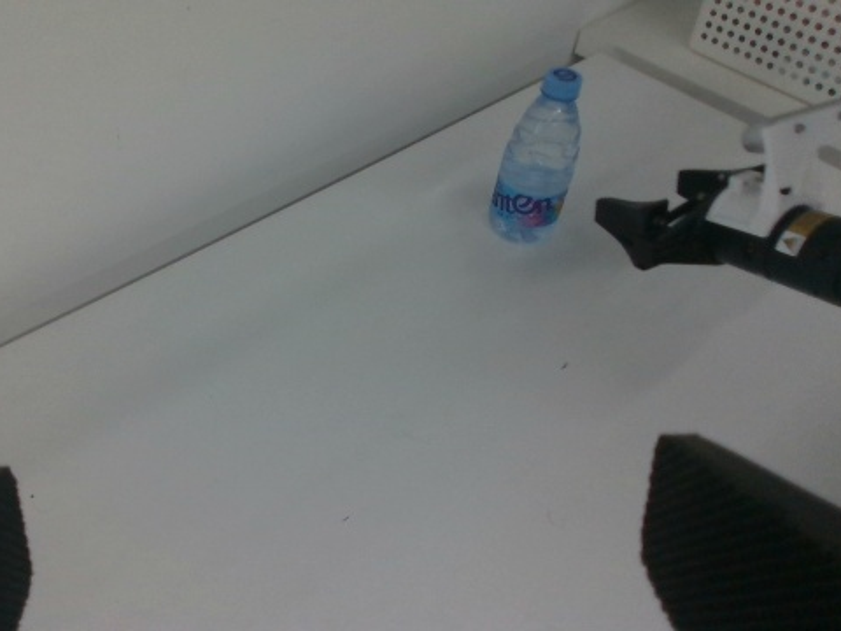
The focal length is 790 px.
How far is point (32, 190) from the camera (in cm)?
64.1
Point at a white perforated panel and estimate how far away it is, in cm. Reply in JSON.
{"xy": [775, 35], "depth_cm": 85.8}
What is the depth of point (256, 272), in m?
0.70
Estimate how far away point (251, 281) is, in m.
0.70
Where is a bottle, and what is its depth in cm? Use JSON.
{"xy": [533, 158], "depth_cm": 68.7}
